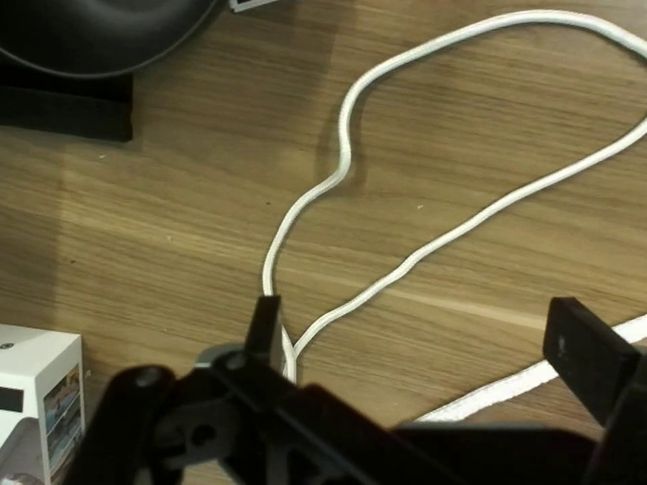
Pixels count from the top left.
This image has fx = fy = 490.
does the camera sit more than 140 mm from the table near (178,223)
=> Yes.
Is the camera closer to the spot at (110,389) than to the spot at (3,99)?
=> Yes.
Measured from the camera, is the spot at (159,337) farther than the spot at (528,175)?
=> Yes.
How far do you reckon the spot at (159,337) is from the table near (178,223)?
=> I'd say 93 mm.
